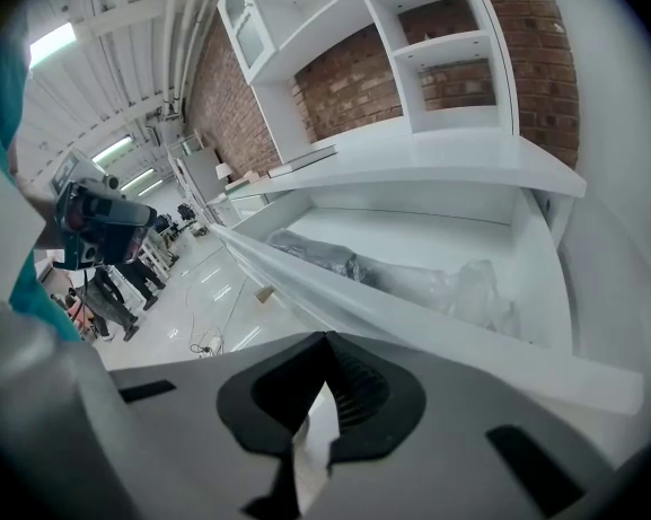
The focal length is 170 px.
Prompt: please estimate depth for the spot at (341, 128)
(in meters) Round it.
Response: 0.80m

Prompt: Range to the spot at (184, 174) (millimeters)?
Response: 1958mm

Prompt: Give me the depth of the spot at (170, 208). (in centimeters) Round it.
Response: 372cm

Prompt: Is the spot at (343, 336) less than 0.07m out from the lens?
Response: No

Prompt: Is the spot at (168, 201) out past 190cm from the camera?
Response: Yes

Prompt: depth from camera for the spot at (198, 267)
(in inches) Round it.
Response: 88in

